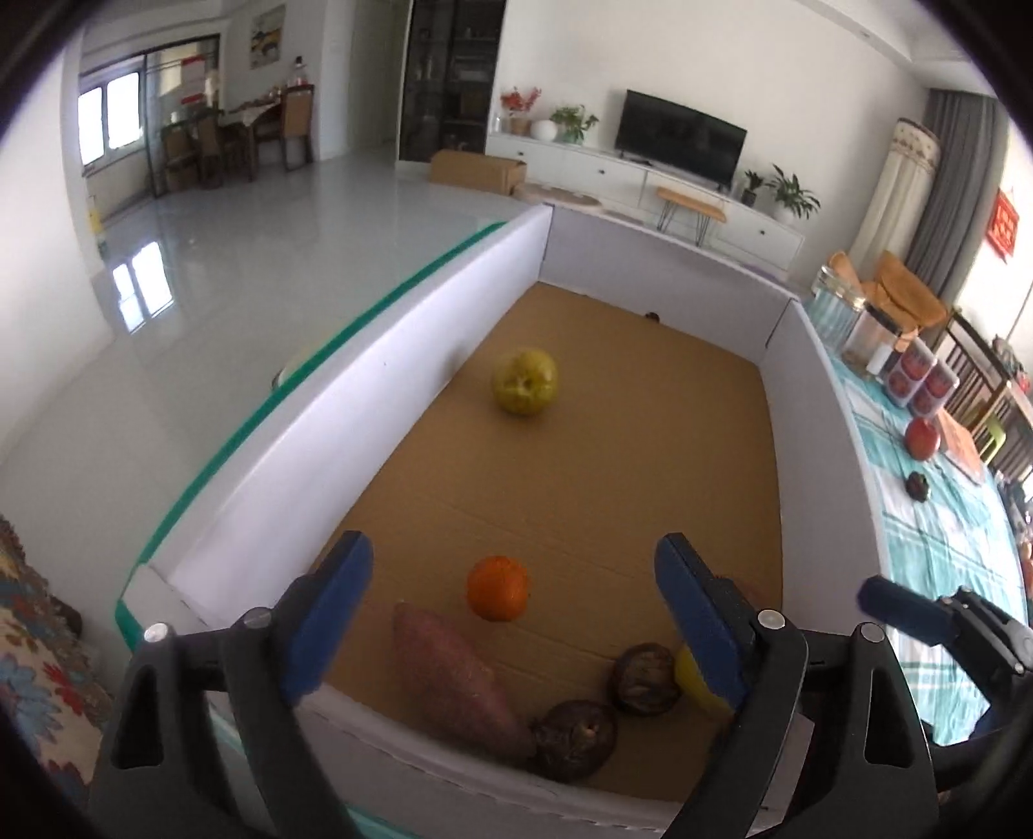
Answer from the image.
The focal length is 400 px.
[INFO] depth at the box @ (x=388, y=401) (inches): 9
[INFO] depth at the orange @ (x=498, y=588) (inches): 7
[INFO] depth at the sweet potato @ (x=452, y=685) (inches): 6
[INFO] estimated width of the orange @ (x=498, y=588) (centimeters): 3
